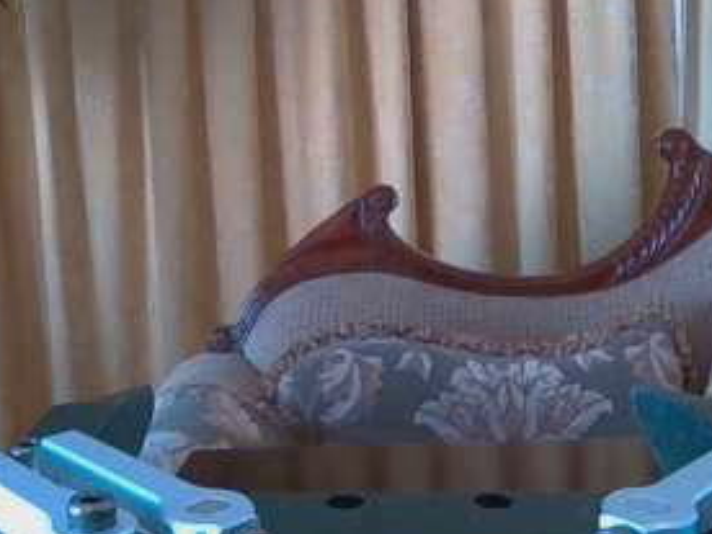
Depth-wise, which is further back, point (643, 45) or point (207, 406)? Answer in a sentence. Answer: It's point (643, 45).
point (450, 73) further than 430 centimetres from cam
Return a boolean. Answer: False
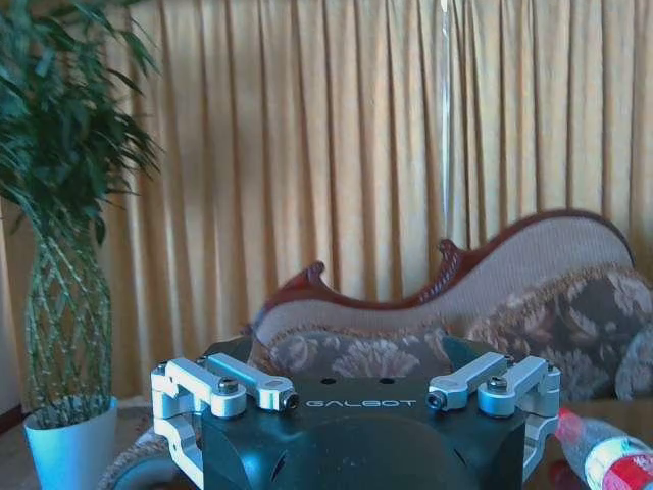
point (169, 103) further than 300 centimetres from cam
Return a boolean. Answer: False
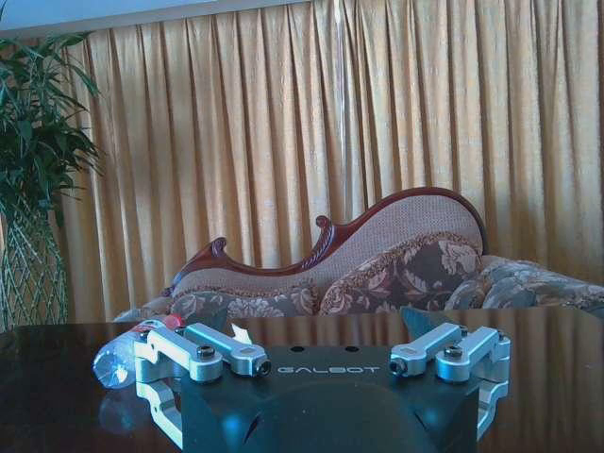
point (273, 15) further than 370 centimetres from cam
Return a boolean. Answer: False
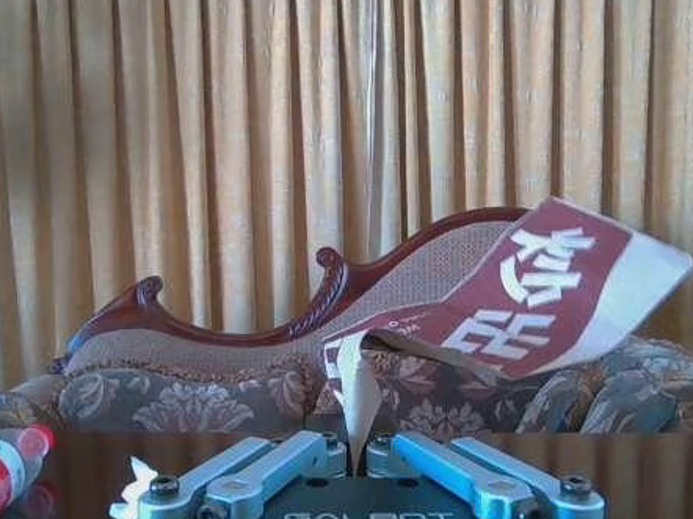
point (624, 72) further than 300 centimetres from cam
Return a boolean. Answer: False
